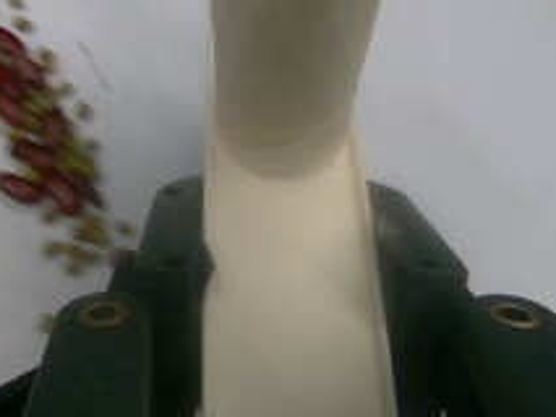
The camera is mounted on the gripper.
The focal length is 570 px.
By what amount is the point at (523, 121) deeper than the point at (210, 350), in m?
From the viewpoint, the point at (523, 121) is farther than the point at (210, 350) by approximately 0.188 meters.
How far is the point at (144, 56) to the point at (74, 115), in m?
The estimated distance from the point at (74, 115) to the point at (144, 56) is 0.038 meters.
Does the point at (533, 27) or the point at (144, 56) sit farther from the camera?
Of the point at (533, 27) and the point at (144, 56), the more distant from the viewpoint is the point at (533, 27).
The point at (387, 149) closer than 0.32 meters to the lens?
yes
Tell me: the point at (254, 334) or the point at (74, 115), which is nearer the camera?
Comparing the point at (254, 334) and the point at (74, 115), the smaller distance from the camera belongs to the point at (254, 334).
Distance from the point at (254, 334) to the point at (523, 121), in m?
As the crow flies, the point at (523, 121) to the point at (254, 334) is 0.226 meters.
